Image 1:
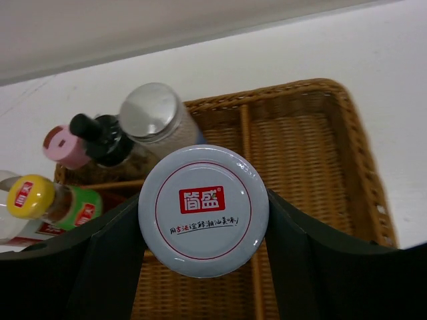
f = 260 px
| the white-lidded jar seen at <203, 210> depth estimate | 12.2 cm |
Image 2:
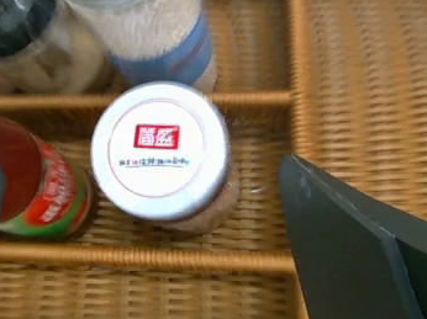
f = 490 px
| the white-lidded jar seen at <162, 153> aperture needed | 6.2 cm |
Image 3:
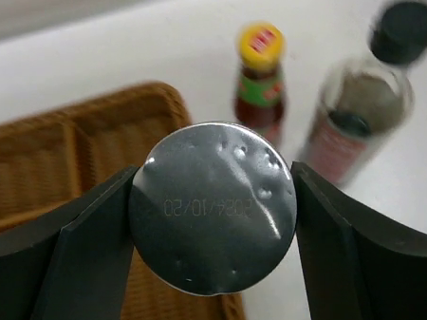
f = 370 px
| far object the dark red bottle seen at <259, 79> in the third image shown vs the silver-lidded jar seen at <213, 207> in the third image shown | The dark red bottle |
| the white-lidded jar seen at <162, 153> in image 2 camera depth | 21.5 cm |
